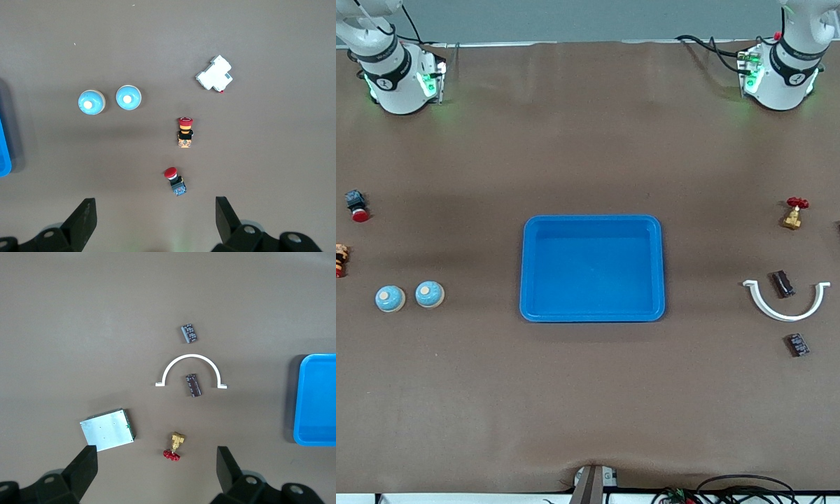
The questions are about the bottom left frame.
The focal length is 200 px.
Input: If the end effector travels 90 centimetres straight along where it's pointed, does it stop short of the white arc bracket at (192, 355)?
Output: Nope.
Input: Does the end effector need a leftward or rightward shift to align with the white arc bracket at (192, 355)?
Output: right
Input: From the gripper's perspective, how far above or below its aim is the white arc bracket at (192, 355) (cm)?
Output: 9.3 up
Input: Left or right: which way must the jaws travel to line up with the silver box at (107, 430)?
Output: left
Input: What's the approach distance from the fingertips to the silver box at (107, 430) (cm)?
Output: 40.0
